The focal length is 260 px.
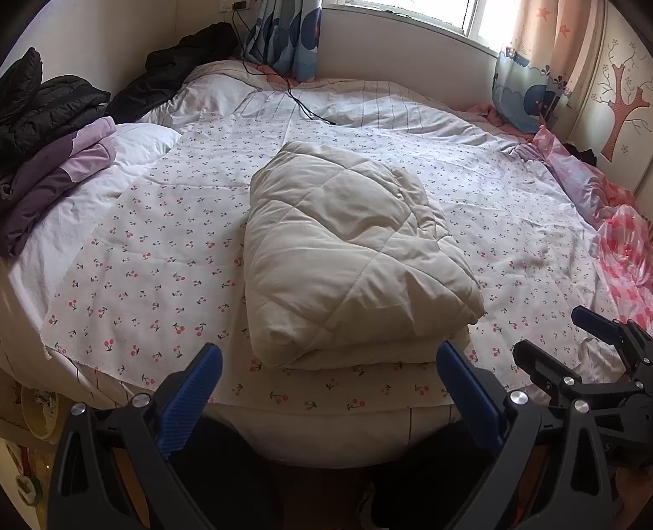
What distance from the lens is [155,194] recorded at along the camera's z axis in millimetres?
404

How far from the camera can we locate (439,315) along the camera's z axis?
0.666 ft

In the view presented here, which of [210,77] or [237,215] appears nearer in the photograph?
[237,215]

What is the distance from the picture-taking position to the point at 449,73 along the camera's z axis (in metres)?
0.887

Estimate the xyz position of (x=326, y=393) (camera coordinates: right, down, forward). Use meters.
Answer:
(0.000, 0.129, 0.240)

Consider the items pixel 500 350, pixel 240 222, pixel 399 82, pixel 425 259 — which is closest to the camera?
pixel 425 259

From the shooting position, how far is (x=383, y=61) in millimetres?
874

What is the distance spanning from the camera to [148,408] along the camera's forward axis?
0.061 m

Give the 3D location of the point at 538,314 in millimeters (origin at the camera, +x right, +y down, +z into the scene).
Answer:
(350, 79, 319)

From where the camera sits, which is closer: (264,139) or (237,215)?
(237,215)

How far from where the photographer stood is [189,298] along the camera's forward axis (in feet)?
0.954

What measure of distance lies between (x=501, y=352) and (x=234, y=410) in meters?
0.336

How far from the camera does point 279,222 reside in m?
0.241

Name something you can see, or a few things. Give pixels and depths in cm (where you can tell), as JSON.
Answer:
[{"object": "cable", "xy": [301, 105]}, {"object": "black garment", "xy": [180, 70]}, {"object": "cream quilted padded coat", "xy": [349, 260], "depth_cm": 20.6}]

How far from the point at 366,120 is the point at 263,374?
777mm

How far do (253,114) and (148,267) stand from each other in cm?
60.9

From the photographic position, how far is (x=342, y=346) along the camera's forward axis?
218 millimetres

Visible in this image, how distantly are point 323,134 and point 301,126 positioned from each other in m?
0.075
